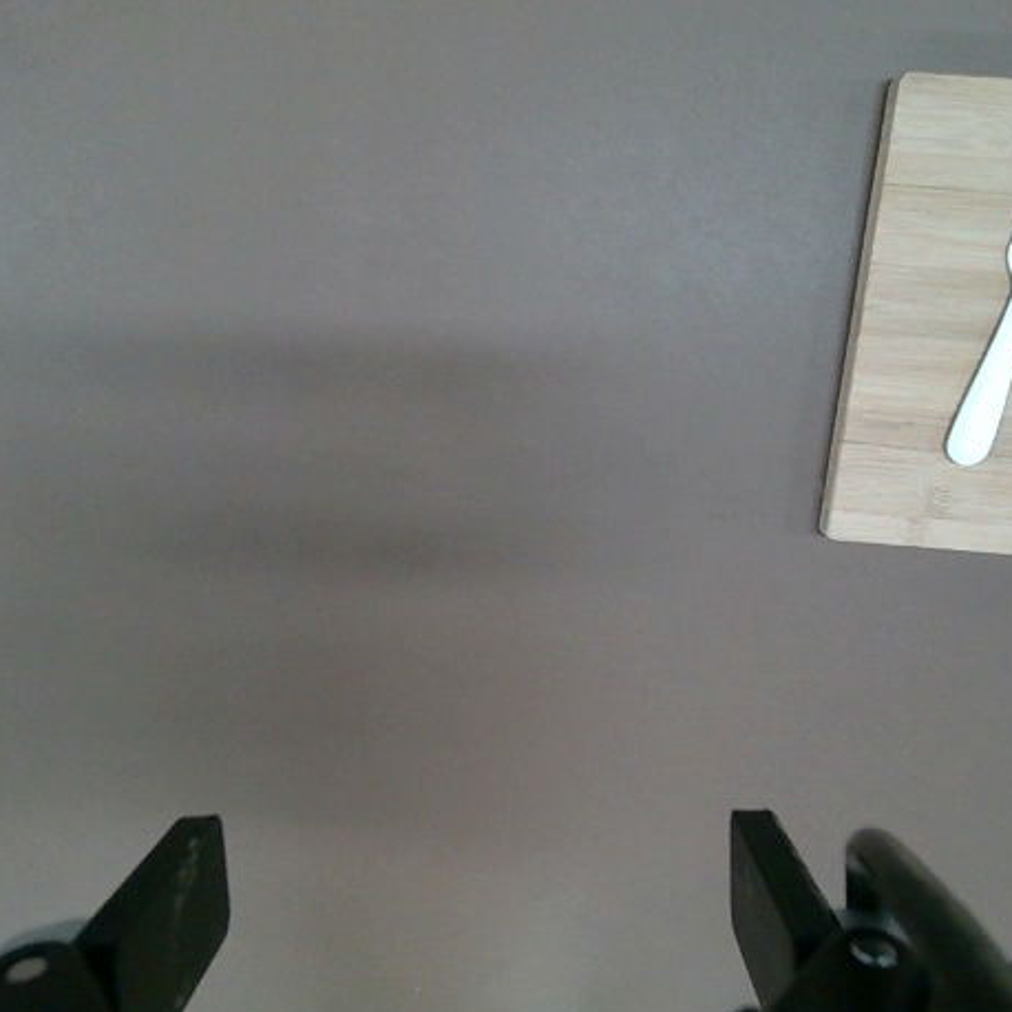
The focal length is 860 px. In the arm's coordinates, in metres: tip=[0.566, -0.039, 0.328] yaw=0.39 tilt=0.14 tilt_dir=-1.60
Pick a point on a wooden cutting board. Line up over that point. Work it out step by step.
Wooden cutting board: pixel (966, 144)
Where the gripper would land: (541, 478)
Gap right in the picture ~ 0.212 m
Gap up in the picture ~ 0.169 m
Picture right, in the arm's axes = (cos(yaw), sin(yaw)) = (cos(0.39), sin(0.39)) = (0.925, 0.380)
Picture up, in the arm's axes = (-sin(yaw), cos(yaw)) = (-0.380, 0.925)
Move = gap right * picture right + gap up * picture up = 0.212 * (0.925, 0.380) + 0.169 * (-0.380, 0.925) = (0.132, 0.237) m
Target = tip + move = (0.566, -0.039) + (0.132, 0.237) = (0.698, 0.198) m
Length of the move = sqrt(0.132**2 + 0.237**2) = 0.271 m
Lined up before moving (within 0.02 m)? 0.271 >= 0.02, so no
